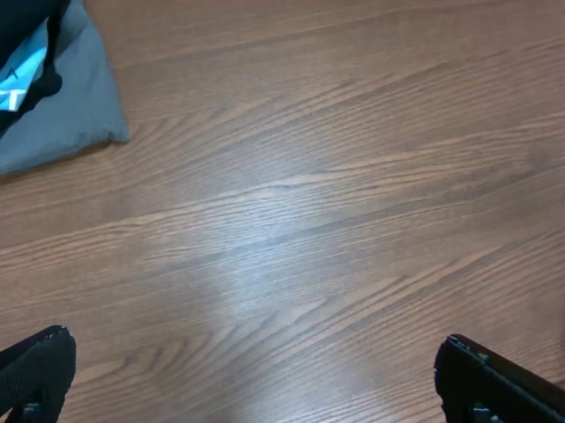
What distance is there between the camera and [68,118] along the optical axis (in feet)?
1.41

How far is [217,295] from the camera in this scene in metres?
0.47

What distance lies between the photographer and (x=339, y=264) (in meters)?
0.50

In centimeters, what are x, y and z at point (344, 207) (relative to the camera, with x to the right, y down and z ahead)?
(8.1, -0.5, 51.9)

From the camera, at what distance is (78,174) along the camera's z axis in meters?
0.47

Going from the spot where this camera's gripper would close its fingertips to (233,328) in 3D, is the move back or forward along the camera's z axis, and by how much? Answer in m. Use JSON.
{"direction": "forward", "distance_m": 0.367}

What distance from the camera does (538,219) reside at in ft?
1.85

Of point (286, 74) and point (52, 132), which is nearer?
point (52, 132)

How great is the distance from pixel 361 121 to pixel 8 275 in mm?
498

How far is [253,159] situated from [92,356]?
31.2 centimetres

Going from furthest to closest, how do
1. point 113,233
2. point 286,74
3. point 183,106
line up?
point 286,74, point 183,106, point 113,233

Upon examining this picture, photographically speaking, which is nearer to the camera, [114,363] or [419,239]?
[114,363]

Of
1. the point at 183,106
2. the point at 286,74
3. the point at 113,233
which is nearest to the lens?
the point at 113,233

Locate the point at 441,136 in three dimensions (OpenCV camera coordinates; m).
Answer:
(0.229, -0.108, 0.568)

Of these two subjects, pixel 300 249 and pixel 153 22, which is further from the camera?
pixel 153 22

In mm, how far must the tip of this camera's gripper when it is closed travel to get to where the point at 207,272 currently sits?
388

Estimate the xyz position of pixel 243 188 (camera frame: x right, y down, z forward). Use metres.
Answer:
(-0.053, -0.030, 0.502)

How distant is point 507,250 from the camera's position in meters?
0.55

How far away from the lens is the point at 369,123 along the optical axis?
553mm

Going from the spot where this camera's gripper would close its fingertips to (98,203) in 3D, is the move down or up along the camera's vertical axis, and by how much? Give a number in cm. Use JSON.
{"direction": "up", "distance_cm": 4.4}

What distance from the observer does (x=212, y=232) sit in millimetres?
483

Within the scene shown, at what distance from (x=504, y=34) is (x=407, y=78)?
19.2cm

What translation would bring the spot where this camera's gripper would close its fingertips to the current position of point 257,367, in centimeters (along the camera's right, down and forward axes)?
(-2.4, 15.3, 36.2)

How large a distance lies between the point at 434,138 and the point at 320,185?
18.8cm

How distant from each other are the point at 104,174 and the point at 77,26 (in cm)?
18.5

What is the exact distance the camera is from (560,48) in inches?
25.18

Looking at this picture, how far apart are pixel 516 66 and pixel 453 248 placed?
31.9 cm
